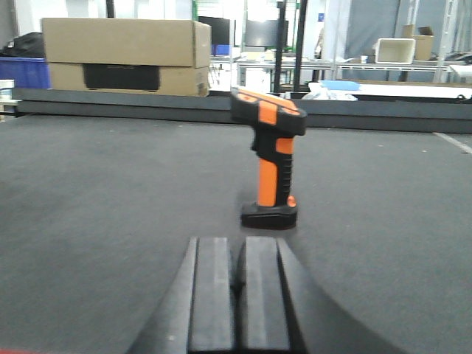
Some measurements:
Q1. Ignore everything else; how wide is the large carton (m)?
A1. 0.219 meters.

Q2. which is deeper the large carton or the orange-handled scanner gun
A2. The large carton.

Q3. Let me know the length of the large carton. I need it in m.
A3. 0.520 meters.

